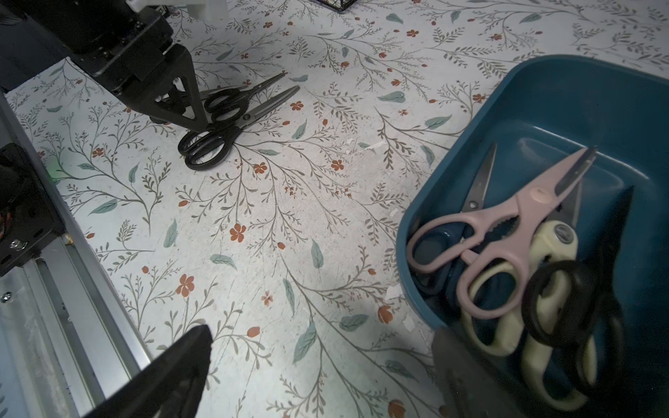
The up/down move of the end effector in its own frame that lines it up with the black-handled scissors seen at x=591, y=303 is 0.038 m down.
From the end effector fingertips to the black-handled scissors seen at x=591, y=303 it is 0.189 m.
